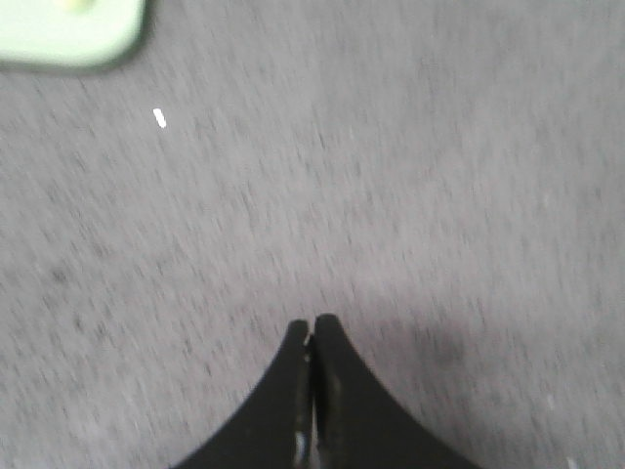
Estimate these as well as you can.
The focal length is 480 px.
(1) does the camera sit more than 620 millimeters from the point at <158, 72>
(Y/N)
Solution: N
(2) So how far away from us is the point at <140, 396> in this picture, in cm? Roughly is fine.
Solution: 22 centimeters
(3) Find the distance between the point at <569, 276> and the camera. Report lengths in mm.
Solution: 271 millimeters
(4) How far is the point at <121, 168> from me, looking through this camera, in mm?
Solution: 268 millimeters
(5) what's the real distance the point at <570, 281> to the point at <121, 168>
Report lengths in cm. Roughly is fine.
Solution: 26 centimeters
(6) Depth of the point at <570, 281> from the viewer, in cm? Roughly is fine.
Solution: 27 centimeters
